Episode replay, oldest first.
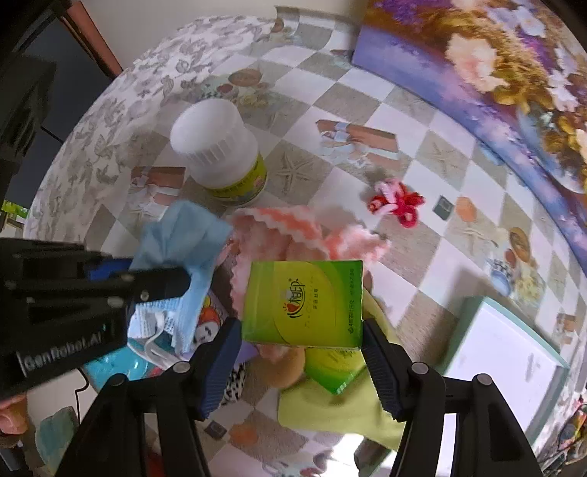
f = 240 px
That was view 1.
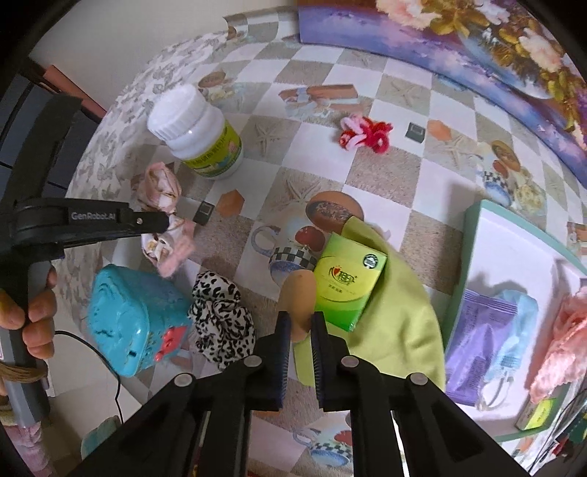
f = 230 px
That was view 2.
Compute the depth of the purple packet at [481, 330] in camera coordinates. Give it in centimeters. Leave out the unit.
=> 12.7
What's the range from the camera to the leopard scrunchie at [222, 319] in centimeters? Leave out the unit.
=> 17.5
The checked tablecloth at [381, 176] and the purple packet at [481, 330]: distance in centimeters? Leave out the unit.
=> 16.4
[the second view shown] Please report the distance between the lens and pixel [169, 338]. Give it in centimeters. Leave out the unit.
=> 17.0
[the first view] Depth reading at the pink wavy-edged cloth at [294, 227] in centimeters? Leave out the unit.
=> 16.6
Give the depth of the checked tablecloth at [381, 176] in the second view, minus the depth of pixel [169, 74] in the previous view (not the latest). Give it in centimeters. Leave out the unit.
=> -10.9
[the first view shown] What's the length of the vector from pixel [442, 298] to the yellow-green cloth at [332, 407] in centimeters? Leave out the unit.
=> 15.0
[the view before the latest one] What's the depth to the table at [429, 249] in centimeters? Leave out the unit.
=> 20.8
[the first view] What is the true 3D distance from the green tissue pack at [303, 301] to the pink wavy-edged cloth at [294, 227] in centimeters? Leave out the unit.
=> 6.5
